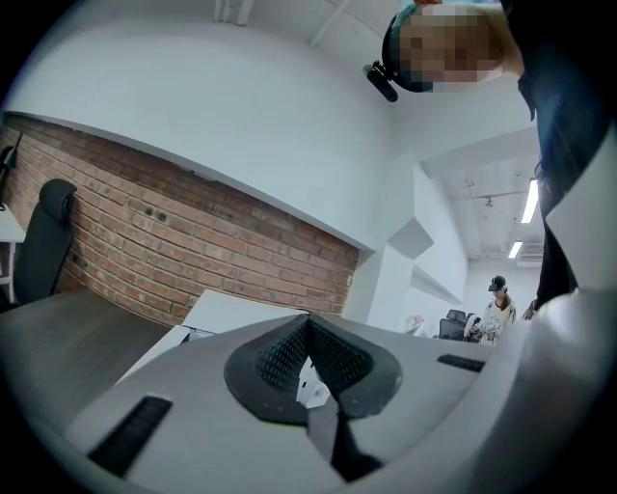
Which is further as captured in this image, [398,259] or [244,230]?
[398,259]

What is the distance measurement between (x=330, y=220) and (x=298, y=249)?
8.47 inches

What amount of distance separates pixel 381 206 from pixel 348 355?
3.164ft

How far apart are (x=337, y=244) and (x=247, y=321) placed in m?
0.646

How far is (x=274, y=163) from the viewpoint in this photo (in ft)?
1.770

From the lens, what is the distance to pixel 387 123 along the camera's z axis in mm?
1043

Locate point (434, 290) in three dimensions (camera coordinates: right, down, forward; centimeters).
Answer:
(182.2, 65.8, 165.4)

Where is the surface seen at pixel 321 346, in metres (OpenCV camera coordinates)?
(0.009, 0.069, 0.086)

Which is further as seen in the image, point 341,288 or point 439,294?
point 439,294

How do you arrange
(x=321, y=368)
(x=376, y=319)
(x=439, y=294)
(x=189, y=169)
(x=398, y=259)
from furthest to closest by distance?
(x=439, y=294), (x=398, y=259), (x=376, y=319), (x=189, y=169), (x=321, y=368)

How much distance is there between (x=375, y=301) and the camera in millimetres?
740

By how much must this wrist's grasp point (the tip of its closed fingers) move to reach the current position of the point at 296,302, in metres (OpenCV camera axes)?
(-0.066, 0.244, 0.613)

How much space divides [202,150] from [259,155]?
0.219 metres

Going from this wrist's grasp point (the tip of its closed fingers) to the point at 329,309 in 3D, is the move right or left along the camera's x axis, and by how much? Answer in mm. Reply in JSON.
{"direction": "right", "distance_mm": 120}

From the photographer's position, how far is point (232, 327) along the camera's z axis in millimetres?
289

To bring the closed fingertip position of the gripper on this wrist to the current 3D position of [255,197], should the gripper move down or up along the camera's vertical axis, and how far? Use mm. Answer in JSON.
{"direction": "up", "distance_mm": 255}

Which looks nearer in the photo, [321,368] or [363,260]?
[321,368]

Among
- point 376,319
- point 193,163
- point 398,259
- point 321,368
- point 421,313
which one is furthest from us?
point 421,313

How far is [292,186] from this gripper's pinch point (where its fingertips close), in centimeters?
55.8

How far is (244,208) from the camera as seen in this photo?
2.001 ft

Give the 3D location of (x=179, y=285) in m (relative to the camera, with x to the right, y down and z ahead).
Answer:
(-0.527, 0.165, 0.475)

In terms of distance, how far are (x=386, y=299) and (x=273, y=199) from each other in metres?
0.825

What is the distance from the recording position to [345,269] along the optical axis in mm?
881

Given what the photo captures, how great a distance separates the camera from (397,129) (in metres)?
1.072

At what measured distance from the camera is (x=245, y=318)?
14.13 inches

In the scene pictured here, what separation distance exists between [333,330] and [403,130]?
1709 mm

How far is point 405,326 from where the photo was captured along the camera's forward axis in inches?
50.76
